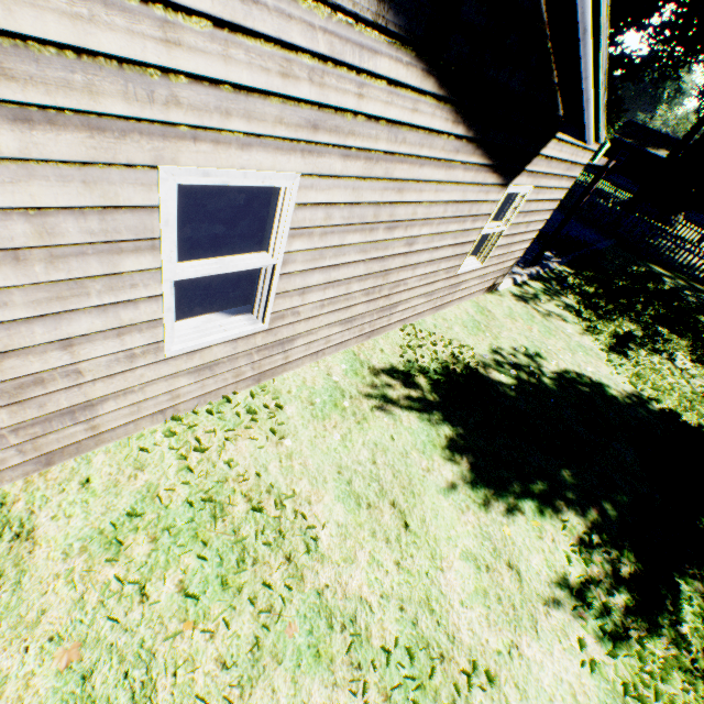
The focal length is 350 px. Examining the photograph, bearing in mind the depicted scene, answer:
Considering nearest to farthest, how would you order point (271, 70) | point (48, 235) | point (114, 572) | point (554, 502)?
point (48, 235), point (271, 70), point (114, 572), point (554, 502)

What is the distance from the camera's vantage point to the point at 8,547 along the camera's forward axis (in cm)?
260

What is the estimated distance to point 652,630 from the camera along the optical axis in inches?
145

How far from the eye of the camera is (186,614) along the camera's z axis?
265cm

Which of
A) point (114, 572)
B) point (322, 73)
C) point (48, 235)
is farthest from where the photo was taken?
point (114, 572)

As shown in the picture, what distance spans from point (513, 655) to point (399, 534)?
4.45ft

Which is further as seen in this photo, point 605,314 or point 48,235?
point 605,314

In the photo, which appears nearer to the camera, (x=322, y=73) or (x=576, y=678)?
(x=322, y=73)

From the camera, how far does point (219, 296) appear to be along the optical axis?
534 centimetres

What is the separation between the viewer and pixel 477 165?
4367mm

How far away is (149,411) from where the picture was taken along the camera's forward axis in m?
3.40

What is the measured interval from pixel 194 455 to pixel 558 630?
3967 mm

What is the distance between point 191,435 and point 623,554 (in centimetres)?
527

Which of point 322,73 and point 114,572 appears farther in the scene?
point 114,572

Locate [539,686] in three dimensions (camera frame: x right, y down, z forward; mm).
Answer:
(1625, 2903, 3051)

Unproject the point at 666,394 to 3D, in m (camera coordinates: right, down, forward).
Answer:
(6.87, 0.93, 7.70)

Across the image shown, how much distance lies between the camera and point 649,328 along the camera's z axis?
1041 cm

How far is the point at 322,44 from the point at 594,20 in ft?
8.22

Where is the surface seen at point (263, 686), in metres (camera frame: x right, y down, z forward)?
(-0.63, 2.39, 2.51)

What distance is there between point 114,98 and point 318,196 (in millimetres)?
1547

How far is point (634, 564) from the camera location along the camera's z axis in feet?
14.0

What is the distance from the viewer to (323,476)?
3.80m

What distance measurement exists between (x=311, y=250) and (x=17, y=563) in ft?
11.0
